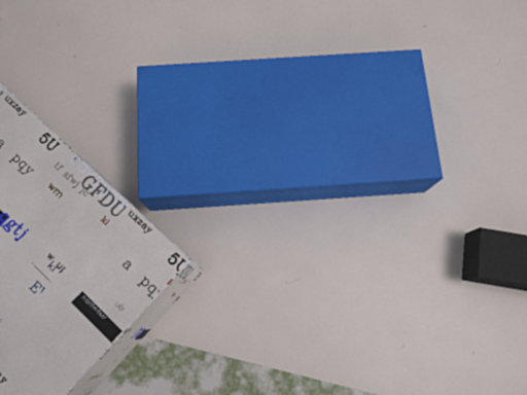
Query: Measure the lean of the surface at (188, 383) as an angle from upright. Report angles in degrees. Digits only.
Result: 90
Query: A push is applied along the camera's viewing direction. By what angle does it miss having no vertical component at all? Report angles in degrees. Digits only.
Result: 76
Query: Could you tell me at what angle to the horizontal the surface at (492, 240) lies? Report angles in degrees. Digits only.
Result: 0
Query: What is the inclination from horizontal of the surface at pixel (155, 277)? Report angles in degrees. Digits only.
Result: 0
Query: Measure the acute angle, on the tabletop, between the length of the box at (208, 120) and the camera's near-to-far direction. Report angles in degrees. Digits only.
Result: 85
